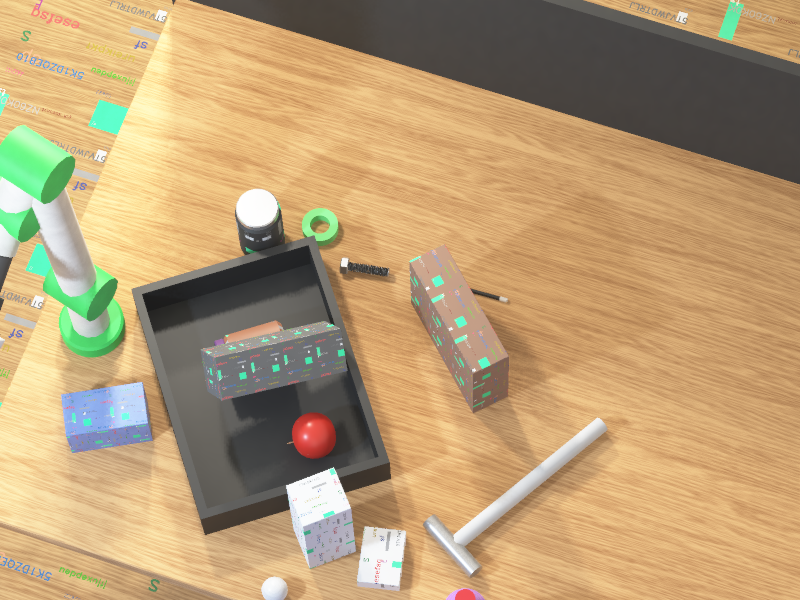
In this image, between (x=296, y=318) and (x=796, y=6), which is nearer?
(x=296, y=318)

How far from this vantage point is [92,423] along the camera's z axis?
179.90 inches

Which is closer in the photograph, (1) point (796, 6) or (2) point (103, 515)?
(2) point (103, 515)

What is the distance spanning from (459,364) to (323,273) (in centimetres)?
27.2

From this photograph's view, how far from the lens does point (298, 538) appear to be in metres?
4.544

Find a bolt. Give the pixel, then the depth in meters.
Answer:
[362,268], 4.726 meters

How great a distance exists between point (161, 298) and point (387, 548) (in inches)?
21.50

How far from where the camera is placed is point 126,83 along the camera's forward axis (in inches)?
226.52

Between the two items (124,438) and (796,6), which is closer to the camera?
(124,438)

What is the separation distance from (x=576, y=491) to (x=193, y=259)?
0.722 metres

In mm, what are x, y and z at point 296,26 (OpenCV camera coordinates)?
(-170, -450, 4895)

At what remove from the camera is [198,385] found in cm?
467.0

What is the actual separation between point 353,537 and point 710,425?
592 millimetres

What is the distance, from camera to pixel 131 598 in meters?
5.343

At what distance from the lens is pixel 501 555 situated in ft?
14.933

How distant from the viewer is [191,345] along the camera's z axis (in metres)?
4.697

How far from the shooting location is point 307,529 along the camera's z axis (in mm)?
4383

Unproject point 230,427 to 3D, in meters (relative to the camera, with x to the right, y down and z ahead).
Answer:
(-0.264, 0.199, 4.641)
